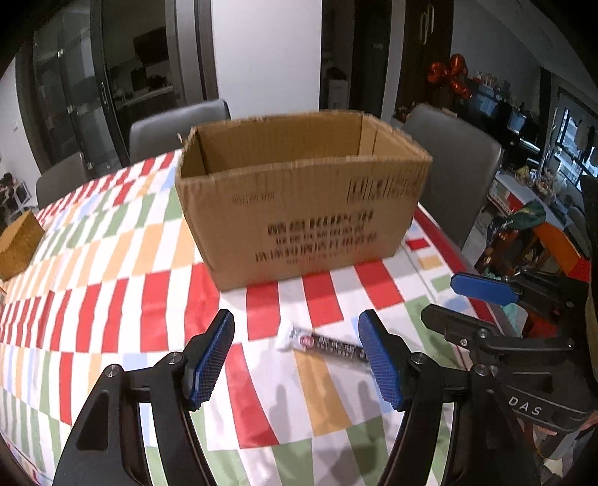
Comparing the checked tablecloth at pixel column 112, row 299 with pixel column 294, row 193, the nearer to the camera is pixel column 294, row 193.
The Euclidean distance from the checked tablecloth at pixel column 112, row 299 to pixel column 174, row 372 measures 28.4 cm.
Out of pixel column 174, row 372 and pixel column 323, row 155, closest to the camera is pixel column 174, row 372.
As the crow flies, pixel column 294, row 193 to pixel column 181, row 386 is 15.1 cm.
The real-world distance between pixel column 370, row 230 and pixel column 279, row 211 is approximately 10.4 cm.
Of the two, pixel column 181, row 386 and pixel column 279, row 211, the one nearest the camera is pixel column 181, row 386.
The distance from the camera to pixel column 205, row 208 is 16.6 cm.
